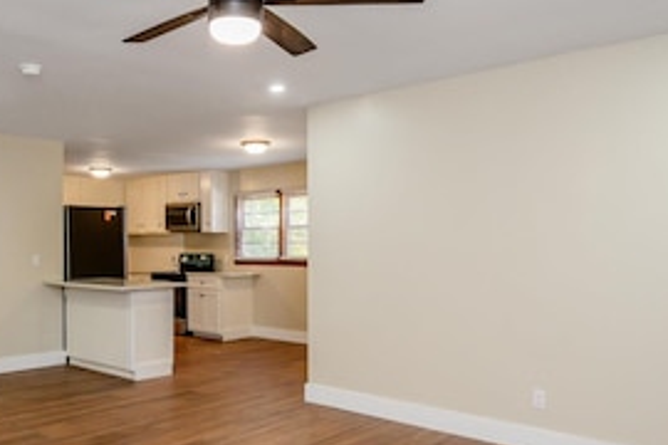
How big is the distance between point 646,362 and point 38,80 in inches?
171

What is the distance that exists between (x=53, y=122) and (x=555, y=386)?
15.6ft

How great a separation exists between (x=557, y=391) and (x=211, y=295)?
17.6 feet

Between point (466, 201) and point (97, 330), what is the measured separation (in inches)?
156

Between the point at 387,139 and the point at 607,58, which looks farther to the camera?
the point at 387,139

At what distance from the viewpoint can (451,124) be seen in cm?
459

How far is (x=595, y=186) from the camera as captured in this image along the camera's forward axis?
13.3 feet

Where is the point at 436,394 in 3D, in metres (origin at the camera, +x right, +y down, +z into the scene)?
(0.71, 1.28, 4.54)

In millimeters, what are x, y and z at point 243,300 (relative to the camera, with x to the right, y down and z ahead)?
(-1379, 1152, 8611)

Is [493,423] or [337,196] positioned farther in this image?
[337,196]

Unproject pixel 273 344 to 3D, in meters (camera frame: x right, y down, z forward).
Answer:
(-0.89, 1.69, 8.12)

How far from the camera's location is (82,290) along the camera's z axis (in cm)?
621

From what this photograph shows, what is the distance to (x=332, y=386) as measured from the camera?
504 centimetres

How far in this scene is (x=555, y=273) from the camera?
4.15 meters

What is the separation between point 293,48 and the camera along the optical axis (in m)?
2.78

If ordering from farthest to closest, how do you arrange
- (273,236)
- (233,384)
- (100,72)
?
(273,236)
(233,384)
(100,72)

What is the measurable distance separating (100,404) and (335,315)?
213 centimetres

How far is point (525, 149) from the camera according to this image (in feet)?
14.1

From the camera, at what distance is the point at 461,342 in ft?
14.6

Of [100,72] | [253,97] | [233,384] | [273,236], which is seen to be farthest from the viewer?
[273,236]

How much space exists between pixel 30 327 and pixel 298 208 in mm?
3946

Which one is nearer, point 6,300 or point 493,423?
point 493,423

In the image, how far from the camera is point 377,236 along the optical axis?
4882 millimetres
